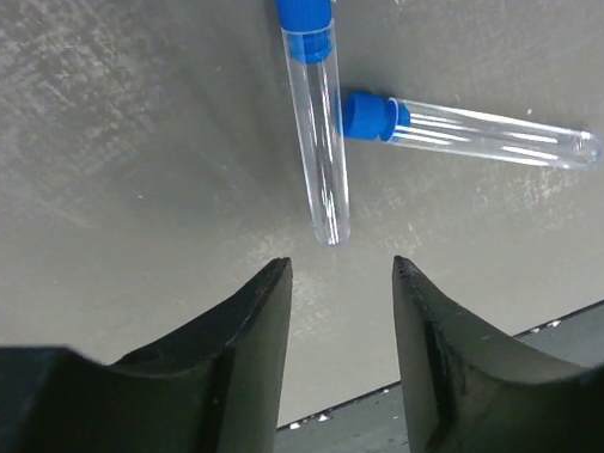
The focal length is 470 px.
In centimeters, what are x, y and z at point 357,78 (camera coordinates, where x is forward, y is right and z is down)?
(12.8, 1.5, -4.1)

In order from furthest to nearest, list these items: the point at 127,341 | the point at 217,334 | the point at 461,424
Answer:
the point at 127,341
the point at 217,334
the point at 461,424

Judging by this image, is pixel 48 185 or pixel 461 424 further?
pixel 48 185

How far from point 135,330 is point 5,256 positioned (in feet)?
0.183

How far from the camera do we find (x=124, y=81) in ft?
0.403

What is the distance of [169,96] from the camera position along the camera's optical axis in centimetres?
12.7

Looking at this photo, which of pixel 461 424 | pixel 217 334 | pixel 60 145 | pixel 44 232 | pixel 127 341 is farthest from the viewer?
pixel 127 341

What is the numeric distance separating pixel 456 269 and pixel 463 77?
8.7 cm

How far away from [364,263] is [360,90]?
0.243 ft

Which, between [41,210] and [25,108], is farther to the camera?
[41,210]

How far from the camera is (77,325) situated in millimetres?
187

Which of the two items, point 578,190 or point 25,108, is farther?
point 578,190

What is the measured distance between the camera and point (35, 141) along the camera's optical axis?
0.433ft

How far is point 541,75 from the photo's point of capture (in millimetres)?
133

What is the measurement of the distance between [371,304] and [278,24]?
12.4cm

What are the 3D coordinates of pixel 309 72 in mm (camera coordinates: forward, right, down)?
(117, 2, -39)

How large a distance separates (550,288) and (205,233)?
0.515ft

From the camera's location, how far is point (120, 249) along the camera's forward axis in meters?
0.163

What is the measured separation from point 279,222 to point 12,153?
3.15 inches

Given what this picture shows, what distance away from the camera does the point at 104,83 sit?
0.402 feet

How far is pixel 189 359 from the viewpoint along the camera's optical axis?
0.074 m

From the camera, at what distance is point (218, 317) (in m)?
0.097

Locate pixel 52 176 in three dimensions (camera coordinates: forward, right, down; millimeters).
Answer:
(140, -72, -15)
